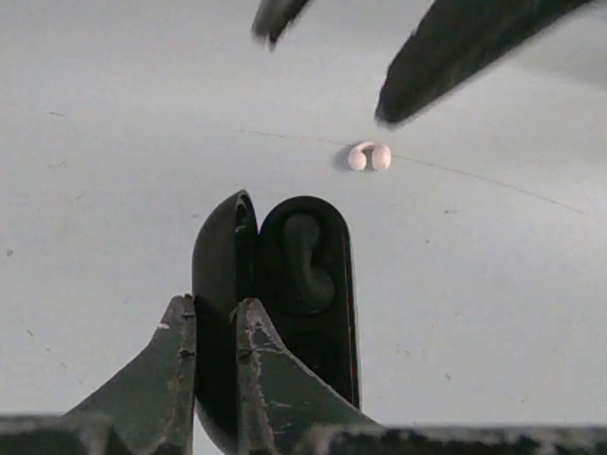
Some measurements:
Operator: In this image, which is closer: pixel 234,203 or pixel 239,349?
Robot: pixel 239,349
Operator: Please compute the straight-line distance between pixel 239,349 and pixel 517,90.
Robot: about 0.399 m
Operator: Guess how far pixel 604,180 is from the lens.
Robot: about 0.441 m
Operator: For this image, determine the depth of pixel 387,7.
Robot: about 0.468 m
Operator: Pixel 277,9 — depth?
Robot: about 0.111 m
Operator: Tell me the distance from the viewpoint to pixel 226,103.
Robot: about 0.436 m
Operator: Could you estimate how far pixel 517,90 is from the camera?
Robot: about 0.456 m
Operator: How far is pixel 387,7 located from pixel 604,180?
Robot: about 0.194 m
